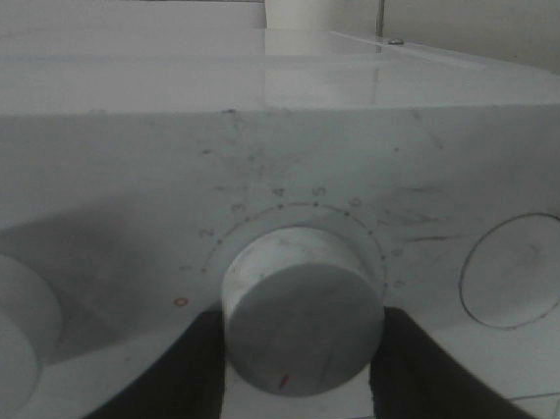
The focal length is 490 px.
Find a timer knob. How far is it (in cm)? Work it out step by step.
Position in the image: (302, 295)
Edges: (295, 226), (310, 395)
Span in the image = sqrt((310 - 295)^2 + (395 - 226)^2) = 170 px
Actual span: about 4.0 cm
Distance from the camera = focal length * actual span / span in the image = 490 * 4.0 / 170 = 11.5 cm
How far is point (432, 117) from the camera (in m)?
0.12
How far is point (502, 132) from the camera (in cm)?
12.0
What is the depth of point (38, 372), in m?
0.10
